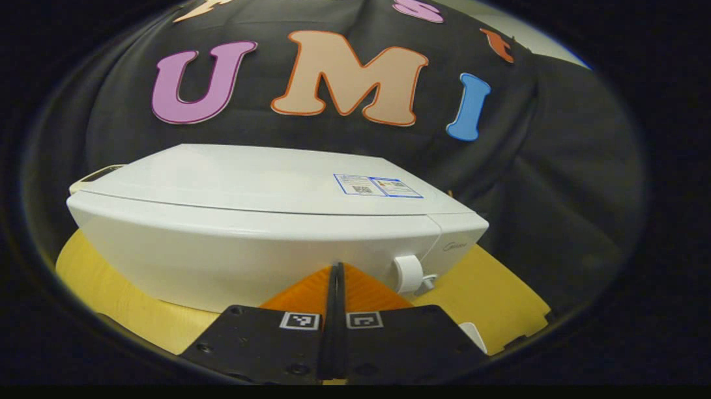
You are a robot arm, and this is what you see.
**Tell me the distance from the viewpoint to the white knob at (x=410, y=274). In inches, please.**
6.3 in

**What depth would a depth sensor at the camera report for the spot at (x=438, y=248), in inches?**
7.4 in

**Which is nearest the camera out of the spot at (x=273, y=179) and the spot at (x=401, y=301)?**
the spot at (x=401, y=301)

